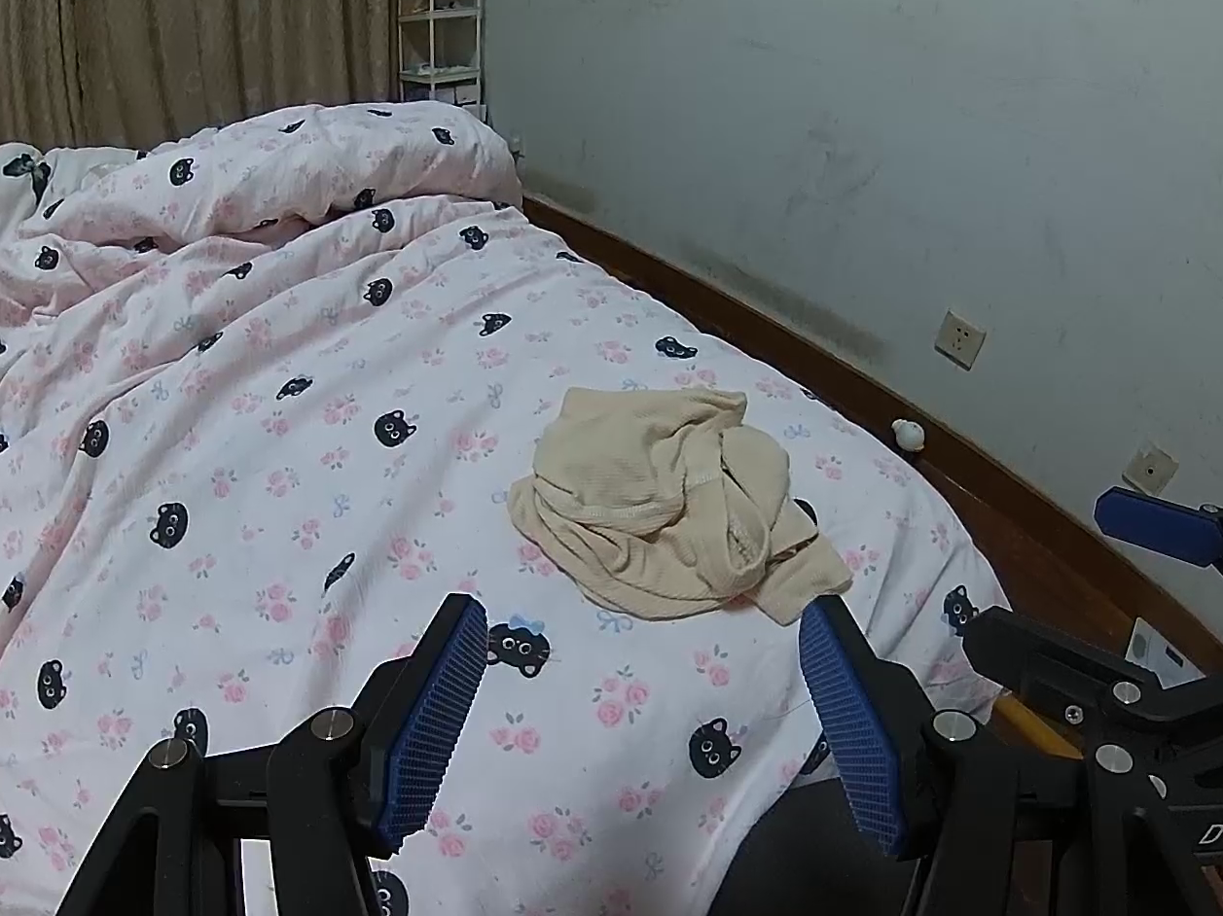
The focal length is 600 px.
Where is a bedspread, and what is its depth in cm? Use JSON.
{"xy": [176, 420], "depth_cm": 36.8}
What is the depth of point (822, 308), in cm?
117.8
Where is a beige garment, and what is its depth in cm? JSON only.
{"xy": [663, 508], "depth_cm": 31.7}
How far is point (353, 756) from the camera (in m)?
0.071
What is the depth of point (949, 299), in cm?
95.3
